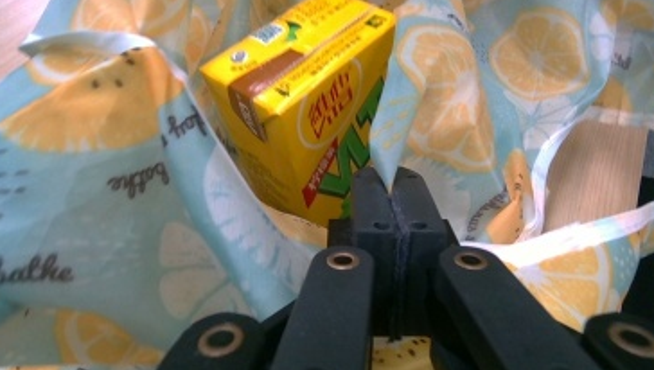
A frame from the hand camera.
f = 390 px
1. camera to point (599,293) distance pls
97 millimeters.
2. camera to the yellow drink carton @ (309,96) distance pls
122 millimeters.
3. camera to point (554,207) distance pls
210 millimeters.
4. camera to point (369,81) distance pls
139 millimeters.
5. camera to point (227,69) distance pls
129 millimeters.
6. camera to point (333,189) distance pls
152 millimeters.
